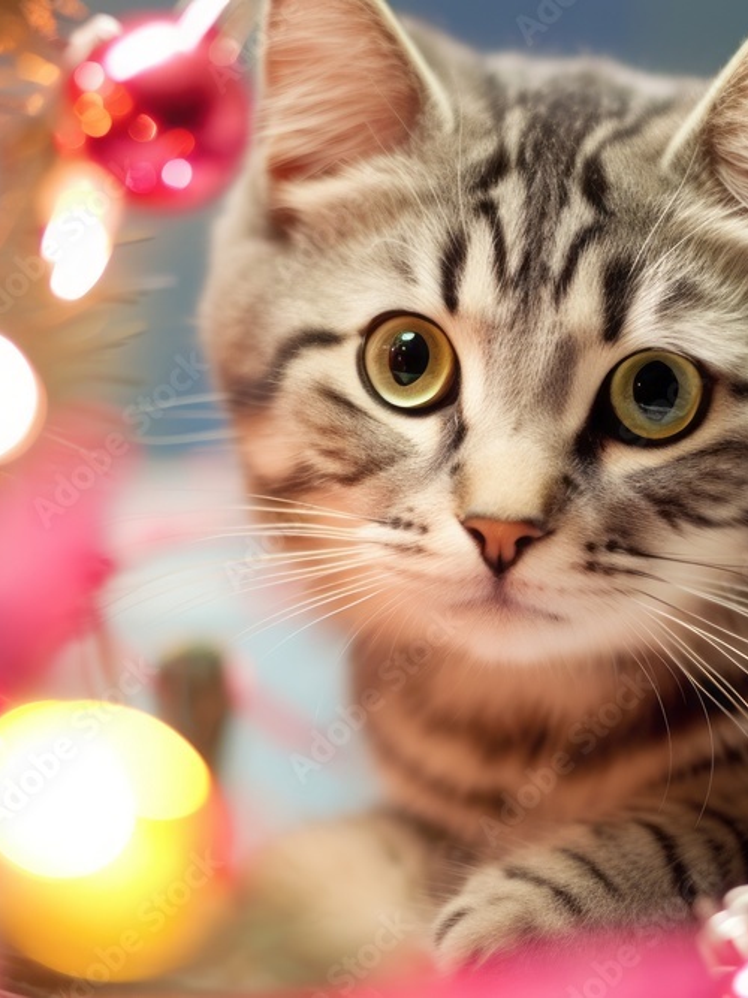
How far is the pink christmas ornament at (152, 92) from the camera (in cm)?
46.0
